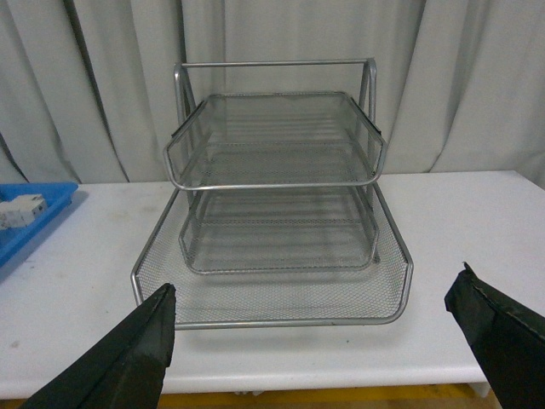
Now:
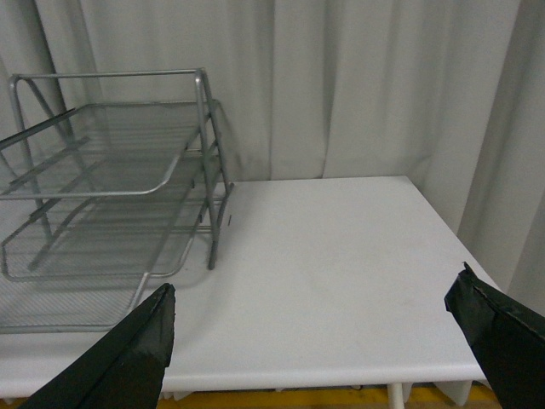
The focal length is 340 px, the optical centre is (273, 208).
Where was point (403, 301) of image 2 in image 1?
hidden
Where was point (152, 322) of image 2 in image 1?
on the gripper
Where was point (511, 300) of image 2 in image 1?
on the gripper
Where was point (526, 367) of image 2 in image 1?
on the gripper
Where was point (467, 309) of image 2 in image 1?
on the gripper
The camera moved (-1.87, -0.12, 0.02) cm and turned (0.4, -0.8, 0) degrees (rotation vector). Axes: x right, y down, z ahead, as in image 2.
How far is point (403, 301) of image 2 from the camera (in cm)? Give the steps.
In image 1: hidden, so can't triangulate
Depth by eye ≈ 43.9 cm
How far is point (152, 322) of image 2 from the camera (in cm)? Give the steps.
In image 1: it moves with the camera, so can't triangulate
Depth by eye ≈ 8.3 cm
